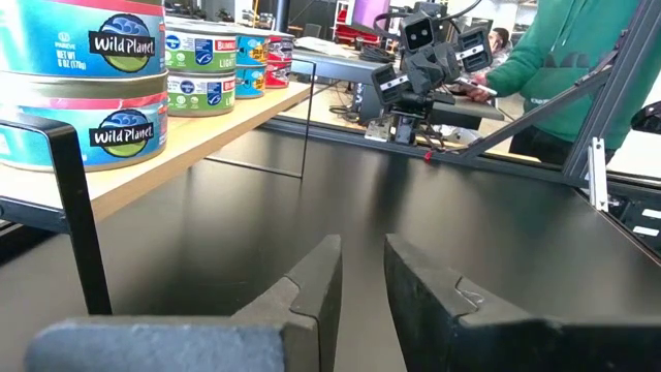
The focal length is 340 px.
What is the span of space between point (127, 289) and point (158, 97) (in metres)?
0.21

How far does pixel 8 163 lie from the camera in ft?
0.52

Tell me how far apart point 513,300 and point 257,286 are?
27.3 cm

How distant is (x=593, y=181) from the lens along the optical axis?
652 millimetres

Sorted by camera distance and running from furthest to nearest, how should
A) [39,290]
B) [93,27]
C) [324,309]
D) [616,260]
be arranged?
[616,260] → [39,290] → [93,27] → [324,309]

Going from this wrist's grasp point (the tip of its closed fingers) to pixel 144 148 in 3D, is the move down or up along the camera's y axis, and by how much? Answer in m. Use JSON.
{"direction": "up", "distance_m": 0.041}

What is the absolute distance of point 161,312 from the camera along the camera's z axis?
287 millimetres

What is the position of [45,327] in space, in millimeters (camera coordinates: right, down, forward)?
(-223, 107, 256)

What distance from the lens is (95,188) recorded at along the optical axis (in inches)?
6.07

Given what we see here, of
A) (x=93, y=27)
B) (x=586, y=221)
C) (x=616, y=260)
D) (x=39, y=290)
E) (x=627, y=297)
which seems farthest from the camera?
(x=586, y=221)

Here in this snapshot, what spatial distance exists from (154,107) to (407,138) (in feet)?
2.13

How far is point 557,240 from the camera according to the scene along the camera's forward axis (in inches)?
19.61

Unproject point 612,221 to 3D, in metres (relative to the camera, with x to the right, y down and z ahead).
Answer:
(0.493, 0.057, 0.583)

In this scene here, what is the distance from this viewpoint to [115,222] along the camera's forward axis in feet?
1.29

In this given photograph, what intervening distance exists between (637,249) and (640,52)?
364mm

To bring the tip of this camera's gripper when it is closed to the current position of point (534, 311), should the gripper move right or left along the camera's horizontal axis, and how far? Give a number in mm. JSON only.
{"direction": "right", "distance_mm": 201}

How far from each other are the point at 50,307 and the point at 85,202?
0.21 meters

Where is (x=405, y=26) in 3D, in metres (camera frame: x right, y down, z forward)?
(0.113, -0.255, 0.520)

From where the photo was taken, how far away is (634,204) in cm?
71.1

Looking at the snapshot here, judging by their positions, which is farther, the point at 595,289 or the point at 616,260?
the point at 616,260

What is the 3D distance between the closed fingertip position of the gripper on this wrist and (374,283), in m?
0.26

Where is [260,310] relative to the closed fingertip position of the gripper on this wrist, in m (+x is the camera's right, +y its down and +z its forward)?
(-0.023, 0.003, -0.050)

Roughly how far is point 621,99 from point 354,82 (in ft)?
2.37

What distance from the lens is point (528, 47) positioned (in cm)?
89.5

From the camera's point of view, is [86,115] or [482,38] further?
[482,38]

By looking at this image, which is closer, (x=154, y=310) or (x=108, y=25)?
(x=108, y=25)

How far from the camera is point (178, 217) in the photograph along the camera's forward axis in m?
0.42
